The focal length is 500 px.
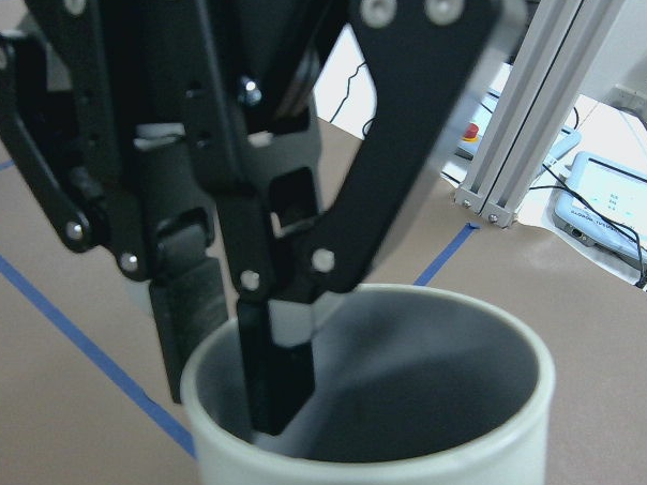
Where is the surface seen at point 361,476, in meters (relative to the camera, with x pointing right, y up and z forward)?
(0.007, -0.041, 0.086)

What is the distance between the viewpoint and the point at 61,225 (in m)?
0.130

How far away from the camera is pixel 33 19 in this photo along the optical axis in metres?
0.113

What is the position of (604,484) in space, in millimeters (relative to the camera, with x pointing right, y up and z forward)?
(202, -174, 352)

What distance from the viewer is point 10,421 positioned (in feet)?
1.074

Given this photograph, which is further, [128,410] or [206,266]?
[128,410]

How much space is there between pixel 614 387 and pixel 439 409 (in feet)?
1.115

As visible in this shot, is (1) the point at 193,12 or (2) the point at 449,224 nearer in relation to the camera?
(1) the point at 193,12

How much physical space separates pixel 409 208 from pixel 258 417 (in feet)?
0.208

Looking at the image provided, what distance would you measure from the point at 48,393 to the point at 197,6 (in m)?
0.339

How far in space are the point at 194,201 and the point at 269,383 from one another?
51 mm

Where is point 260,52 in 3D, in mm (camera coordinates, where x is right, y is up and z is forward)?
(-12, 36, 93)

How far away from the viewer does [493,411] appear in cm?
13.8

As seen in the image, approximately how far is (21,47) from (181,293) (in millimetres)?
69

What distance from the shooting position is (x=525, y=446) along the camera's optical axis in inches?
3.87

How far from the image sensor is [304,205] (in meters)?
0.115

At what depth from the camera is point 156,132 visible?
0.388ft

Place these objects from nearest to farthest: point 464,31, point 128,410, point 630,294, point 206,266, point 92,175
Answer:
point 464,31
point 92,175
point 206,266
point 128,410
point 630,294

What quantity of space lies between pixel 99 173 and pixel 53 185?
0.066 feet

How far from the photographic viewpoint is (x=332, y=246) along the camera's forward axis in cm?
9.7

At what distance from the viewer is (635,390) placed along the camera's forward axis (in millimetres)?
414

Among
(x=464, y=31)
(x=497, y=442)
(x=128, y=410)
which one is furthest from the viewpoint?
(x=128, y=410)

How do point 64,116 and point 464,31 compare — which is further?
point 64,116
